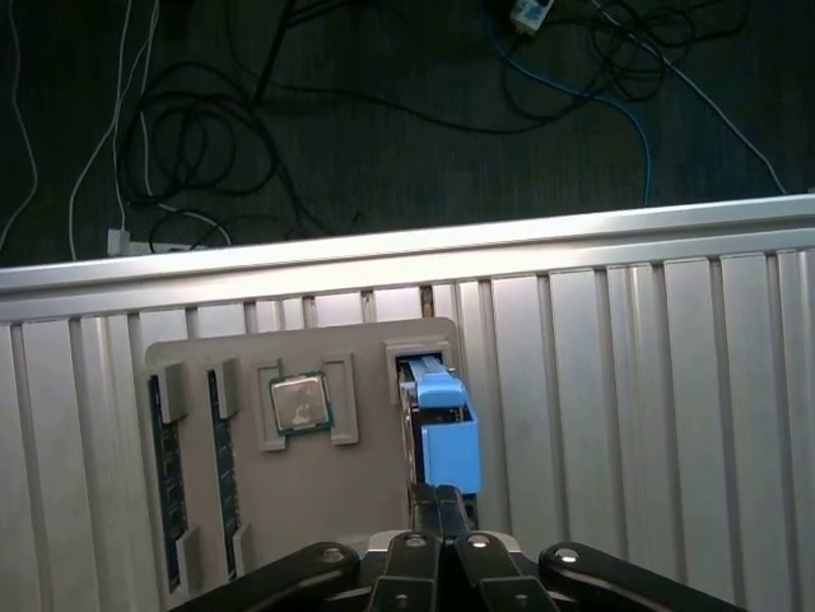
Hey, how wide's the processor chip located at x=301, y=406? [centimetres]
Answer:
3.6 centimetres
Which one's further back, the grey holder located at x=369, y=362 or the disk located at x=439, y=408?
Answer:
the grey holder
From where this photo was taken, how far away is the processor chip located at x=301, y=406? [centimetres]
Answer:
32.2 centimetres
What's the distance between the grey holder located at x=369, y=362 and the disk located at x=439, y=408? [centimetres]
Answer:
15.6 centimetres
